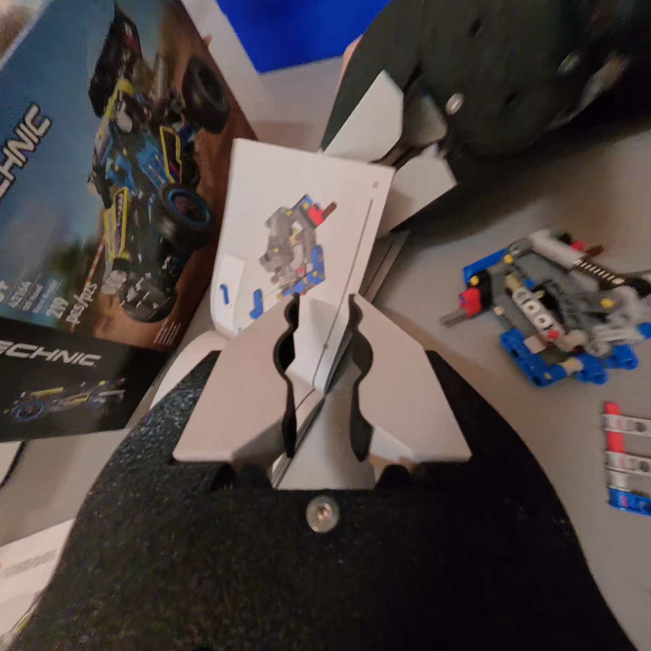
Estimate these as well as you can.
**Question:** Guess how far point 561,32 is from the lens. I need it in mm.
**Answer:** 102 mm or so.

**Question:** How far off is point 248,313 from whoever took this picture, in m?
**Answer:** Close to 0.179 m.

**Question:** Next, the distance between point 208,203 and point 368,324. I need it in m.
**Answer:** ~0.167 m

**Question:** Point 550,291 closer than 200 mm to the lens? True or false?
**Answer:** True.

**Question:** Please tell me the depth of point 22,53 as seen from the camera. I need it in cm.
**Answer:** Somewhere near 10.9 cm.

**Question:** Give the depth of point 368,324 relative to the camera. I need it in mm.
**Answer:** Estimated at 109 mm.

